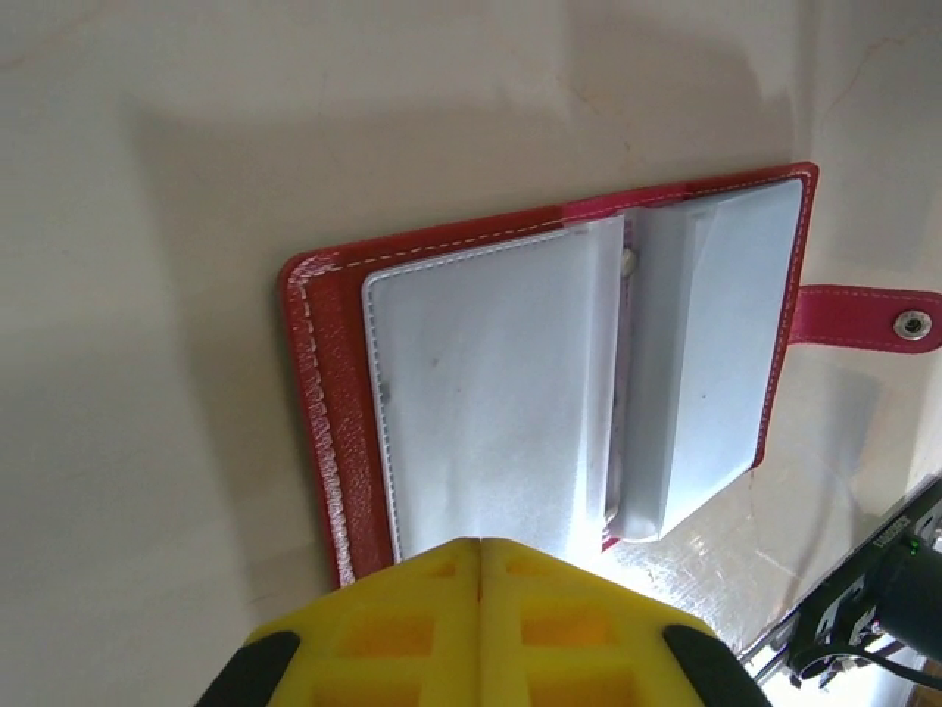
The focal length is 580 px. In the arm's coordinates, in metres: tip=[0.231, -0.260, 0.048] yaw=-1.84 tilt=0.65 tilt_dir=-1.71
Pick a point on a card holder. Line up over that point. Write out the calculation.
Card holder: at (317, 429)
Going straight down, the gripper lands at: (408, 501)
Offset right in the picture ≈ -0.016 m
Offset up in the picture ≈ 0.020 m
Picture right, in the arm's axes = (cos(yaw), sin(yaw)) = (cos(-1.84), sin(-1.84)) = (-0.266, -0.964)
Picture up, in the arm's axes = (-sin(yaw), cos(yaw)) = (0.964, -0.266)
Move = offset right · picture right + offset up · picture up = -0.016 · (-0.266, -0.964) + 0.020 · (0.964, -0.266) = (0.024, 0.010) m
Goal = tip + move = (0.231, -0.260) + (0.024, 0.010) = (0.255, -0.250) m
Distance to move = √(0.024² + 0.010²) = 0.026 m
Lined up to begin with (within 0.02 m)? 0.026 ≥ 0.02, so no
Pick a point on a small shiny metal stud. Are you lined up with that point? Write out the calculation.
Small shiny metal stud: at (914, 324)
Going straight down, the gripper lands at: (408, 501)
Offset right in the picture ≈ 0.168 m
Offset up in the picture ≈ 0.007 m
Picture right, in the arm's axes = (cos(yaw), sin(yaw)) = (cos(-1.84), sin(-1.84)) = (-0.266, -0.964)
Picture up, in the arm's axes = (-sin(yaw), cos(yaw)) = (0.964, -0.266)
Move = offset right · picture right + offset up · picture up = 0.168 · (-0.266, -0.964) + 0.007 · (0.964, -0.266) = (-0.038, -0.164) m
Goal = tip + move = (0.231, -0.260) + (-0.038, -0.164) = (0.193, -0.424) m
Distance to move = √((-0.038)² + (-0.164)²) = 0.168 m
Lined up (within 0.02 m)? 0.168 ≥ 0.02, so no
